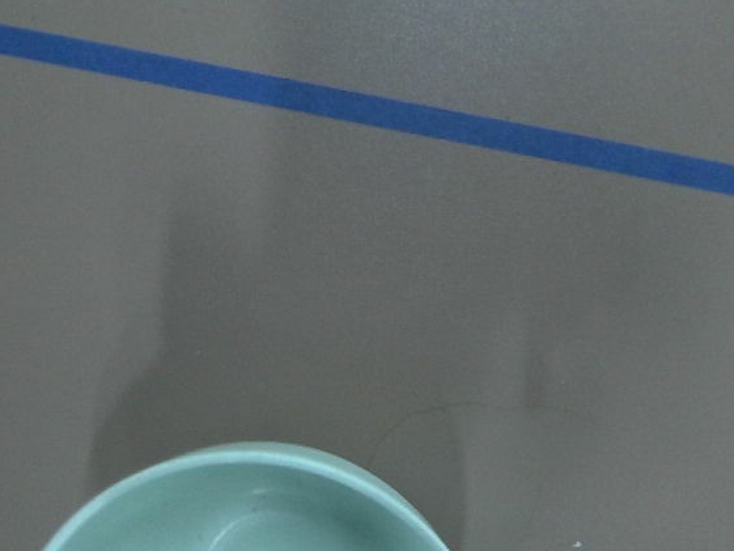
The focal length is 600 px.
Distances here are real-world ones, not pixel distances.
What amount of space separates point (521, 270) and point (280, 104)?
10.1 centimetres

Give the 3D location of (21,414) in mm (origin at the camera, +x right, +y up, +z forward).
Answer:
(-125, -50, 214)

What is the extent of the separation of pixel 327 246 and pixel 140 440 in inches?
3.82

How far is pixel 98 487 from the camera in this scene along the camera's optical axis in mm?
216

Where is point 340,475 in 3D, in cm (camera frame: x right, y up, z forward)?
(-0.7, -5.2, 15.6)

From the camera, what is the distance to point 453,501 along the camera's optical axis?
8.47 inches

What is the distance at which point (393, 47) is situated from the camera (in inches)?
8.17

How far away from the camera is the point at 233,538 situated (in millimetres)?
205

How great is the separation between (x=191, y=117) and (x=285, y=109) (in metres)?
0.033

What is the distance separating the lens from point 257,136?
0.686 ft

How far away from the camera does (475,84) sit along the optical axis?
208 millimetres

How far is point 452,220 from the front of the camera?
0.691 feet

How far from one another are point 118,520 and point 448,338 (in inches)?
4.66

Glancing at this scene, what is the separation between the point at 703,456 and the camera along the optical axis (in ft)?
0.704

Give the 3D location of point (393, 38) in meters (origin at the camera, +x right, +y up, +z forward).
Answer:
(0.009, 0.081, 0.207)

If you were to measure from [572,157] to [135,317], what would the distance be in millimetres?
162

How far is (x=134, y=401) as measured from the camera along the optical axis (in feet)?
0.702

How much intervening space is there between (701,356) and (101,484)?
219 millimetres
